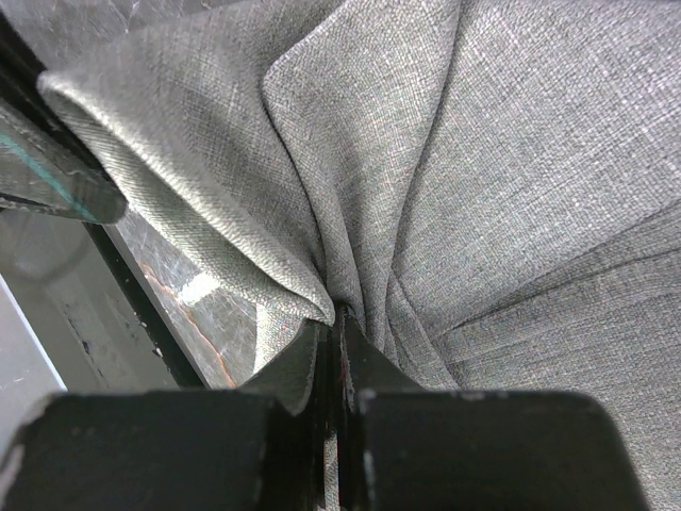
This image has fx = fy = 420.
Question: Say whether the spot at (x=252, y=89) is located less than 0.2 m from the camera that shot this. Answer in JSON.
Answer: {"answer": true}

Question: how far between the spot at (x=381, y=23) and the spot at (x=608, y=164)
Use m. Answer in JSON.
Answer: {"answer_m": 0.068}

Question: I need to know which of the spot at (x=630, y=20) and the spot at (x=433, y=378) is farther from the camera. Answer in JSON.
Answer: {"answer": "spot at (x=433, y=378)"}

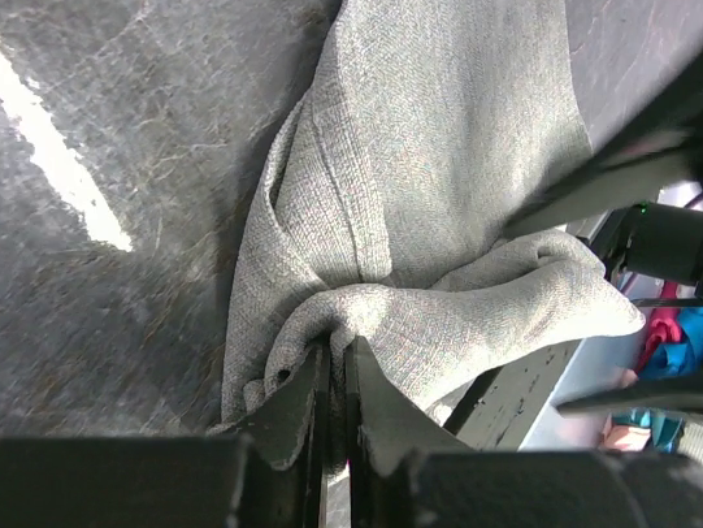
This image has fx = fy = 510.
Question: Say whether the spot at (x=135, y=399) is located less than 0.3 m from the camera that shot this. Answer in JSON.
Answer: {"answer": true}

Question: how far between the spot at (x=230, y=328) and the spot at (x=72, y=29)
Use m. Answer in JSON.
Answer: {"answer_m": 0.076}

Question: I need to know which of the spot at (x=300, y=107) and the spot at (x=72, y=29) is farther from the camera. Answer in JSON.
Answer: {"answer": "spot at (x=300, y=107)"}

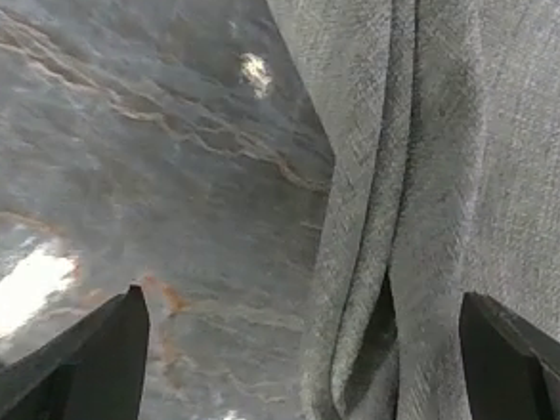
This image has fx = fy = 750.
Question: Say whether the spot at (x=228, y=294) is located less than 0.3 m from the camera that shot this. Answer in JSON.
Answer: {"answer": true}

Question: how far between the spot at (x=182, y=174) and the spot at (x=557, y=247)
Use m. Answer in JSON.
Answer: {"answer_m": 0.094}

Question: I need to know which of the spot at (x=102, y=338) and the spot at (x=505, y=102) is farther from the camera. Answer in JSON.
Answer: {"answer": "spot at (x=505, y=102)"}

